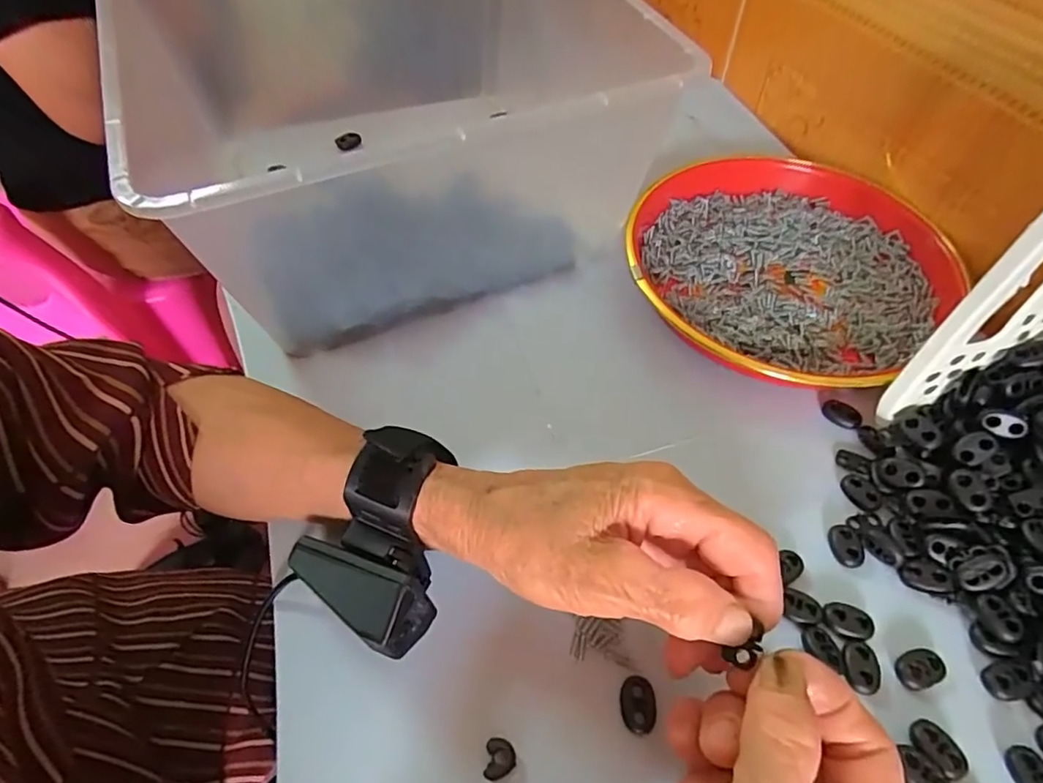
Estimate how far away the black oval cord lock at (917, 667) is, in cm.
25.2
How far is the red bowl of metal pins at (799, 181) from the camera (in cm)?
39.4
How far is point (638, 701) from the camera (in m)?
0.243
